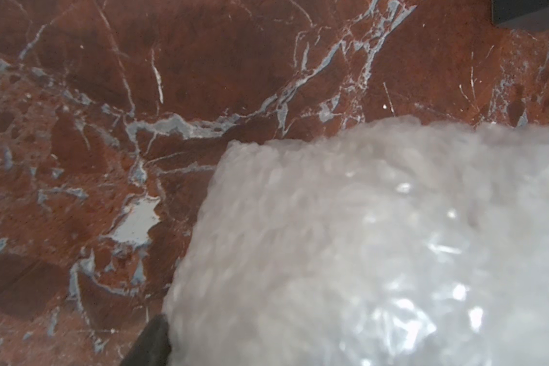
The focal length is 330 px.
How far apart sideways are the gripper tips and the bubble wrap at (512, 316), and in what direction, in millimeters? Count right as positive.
49

